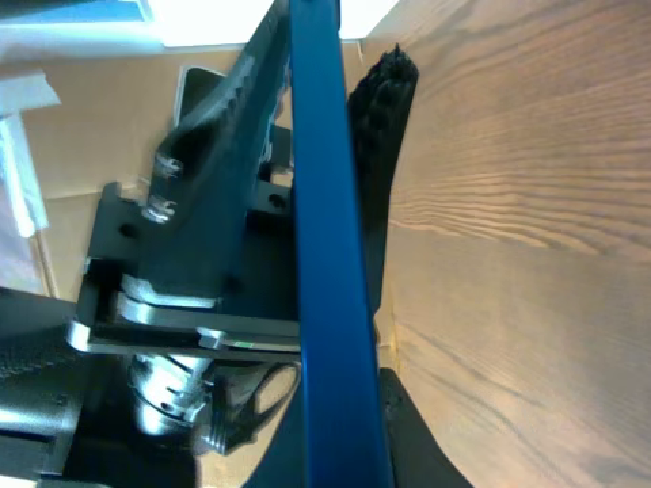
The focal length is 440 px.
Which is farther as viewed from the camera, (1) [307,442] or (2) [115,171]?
(2) [115,171]

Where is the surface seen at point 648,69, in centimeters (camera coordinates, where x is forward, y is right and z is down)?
(30.2, 23.0, -12.4)

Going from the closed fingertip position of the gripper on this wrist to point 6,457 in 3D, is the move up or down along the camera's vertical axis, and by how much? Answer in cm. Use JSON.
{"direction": "down", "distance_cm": 5.1}

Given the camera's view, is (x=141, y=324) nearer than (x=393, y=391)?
No

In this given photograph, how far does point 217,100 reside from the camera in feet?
0.417

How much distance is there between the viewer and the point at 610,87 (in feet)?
1.088

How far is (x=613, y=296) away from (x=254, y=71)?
37.1cm

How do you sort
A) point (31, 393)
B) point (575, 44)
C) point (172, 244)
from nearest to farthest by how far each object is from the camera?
point (172, 244), point (31, 393), point (575, 44)

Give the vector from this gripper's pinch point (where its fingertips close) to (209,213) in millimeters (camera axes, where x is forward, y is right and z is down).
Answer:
(29, -35, -43)

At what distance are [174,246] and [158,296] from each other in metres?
0.014

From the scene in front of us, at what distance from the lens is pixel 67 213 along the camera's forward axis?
769 millimetres

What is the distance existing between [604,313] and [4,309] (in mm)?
423

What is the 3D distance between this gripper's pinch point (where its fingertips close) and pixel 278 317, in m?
0.042

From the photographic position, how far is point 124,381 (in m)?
0.195

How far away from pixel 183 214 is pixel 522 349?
0.473m

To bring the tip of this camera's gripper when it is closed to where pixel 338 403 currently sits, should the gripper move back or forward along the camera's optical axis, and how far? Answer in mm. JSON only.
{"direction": "back", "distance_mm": 33}

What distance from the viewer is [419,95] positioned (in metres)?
0.628

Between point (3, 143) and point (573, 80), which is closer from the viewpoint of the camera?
point (573, 80)

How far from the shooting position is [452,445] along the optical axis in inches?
28.08

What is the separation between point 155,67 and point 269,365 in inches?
30.89

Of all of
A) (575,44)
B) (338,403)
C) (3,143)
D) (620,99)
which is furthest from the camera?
(3,143)

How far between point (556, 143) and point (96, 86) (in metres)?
0.742

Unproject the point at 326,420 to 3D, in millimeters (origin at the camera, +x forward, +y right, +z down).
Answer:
(61, 0, 24)

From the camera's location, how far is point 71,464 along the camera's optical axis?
187mm

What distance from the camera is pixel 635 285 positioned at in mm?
341

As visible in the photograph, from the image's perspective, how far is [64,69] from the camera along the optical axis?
763 millimetres

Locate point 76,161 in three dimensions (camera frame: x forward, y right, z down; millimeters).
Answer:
(771, -430, -142)
